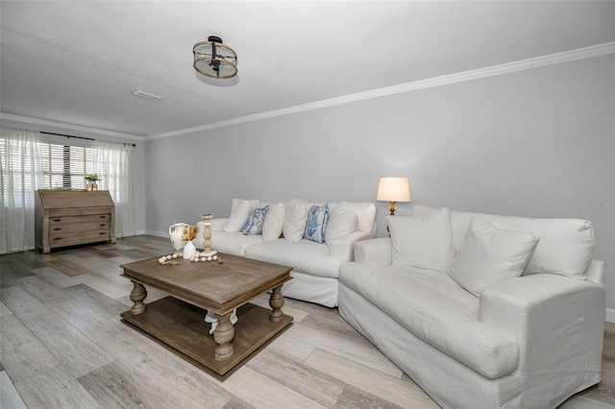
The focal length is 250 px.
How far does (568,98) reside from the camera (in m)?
2.20

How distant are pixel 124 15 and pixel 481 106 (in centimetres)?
322

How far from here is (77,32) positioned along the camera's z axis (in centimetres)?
195

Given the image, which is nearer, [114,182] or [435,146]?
[435,146]

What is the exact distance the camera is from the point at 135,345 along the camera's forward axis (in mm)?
1700

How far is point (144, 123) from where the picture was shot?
183 inches

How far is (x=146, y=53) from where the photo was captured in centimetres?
226

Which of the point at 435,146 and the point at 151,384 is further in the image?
the point at 435,146

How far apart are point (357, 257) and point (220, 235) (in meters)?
1.83

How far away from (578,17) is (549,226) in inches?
61.8

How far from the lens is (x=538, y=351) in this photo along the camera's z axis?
3.57 ft

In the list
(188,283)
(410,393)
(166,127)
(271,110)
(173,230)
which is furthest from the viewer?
(166,127)

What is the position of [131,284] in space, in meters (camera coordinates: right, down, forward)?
(-1.97, 0.90, 2.76)

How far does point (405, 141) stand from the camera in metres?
2.95

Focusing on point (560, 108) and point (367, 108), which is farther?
point (367, 108)

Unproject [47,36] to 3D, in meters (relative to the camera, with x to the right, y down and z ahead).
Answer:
(-2.12, -1.37, 2.01)

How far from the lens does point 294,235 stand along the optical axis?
2.90 meters

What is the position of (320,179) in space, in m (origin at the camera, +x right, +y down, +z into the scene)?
(0.19, -0.37, 3.57)

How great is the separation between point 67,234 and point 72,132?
6.56ft

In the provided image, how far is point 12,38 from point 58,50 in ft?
0.88

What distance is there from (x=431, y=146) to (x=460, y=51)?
927mm

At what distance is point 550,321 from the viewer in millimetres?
1117

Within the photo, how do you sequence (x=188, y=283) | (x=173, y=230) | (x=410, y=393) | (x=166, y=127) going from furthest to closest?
1. (x=166, y=127)
2. (x=173, y=230)
3. (x=188, y=283)
4. (x=410, y=393)
